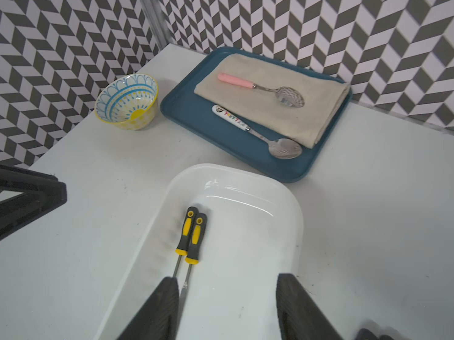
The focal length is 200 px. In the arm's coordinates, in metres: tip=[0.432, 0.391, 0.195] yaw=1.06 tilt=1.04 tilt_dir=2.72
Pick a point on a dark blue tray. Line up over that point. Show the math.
Dark blue tray: at (192, 113)
Spot straight below the gripper: (239, 297)
Offset right in the picture ≈ -0.071 m
Offset up in the picture ≈ 0.292 m
Picture right, in the arm's axes = (cos(yaw), sin(yaw)) = (cos(1.06), sin(1.06)) = (0.489, 0.872)
Picture up, in the arm's axes = (-sin(yaw), cos(yaw)) = (-0.872, 0.489)
Move = offset right × picture right + offset up × picture up = -0.071 × (0.489, 0.872) + 0.292 × (-0.872, 0.489) = (-0.289, 0.081) m
Target = tip + move = (0.432, 0.391) + (-0.289, 0.081) = (0.143, 0.472) m
Distance to move = √((-0.289)² + 0.081²) = 0.300 m
Lined up already (within 0.02 m)? 0.300 ≥ 0.02, so no
